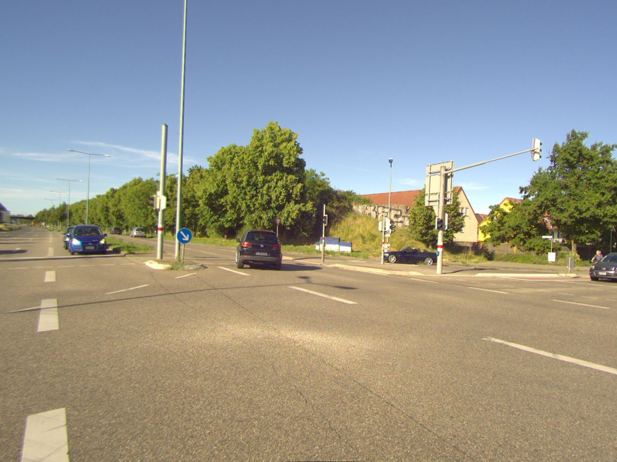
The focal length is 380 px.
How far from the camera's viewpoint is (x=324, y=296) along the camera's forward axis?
963cm

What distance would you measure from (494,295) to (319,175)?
1631 inches

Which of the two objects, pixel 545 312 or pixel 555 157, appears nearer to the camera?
pixel 545 312

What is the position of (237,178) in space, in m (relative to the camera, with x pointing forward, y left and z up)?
(38.01, 7.03, 4.96)

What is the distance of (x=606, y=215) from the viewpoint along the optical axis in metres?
35.4

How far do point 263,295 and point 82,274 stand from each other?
6690 mm

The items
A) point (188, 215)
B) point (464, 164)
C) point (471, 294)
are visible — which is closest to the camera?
point (471, 294)

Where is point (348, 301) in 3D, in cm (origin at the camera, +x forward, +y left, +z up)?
(896, -95, -161)

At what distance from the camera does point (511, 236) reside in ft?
142

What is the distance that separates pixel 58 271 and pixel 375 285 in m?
10.4

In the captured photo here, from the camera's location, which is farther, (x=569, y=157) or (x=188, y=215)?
(x=188, y=215)

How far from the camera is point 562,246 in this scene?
137ft

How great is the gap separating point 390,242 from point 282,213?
36.6 ft

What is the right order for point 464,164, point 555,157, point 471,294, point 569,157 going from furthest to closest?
1. point 555,157
2. point 569,157
3. point 464,164
4. point 471,294

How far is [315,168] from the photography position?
5154cm

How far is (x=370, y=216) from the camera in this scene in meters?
41.7

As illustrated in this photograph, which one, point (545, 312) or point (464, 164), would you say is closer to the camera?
point (545, 312)

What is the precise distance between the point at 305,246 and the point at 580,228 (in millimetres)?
28680

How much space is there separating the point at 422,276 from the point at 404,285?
406 cm

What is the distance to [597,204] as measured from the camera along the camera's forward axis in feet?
117

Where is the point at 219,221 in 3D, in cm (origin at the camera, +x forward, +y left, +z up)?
(4823, 1120, 119)

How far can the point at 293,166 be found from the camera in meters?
38.6

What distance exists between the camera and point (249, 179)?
3849 centimetres
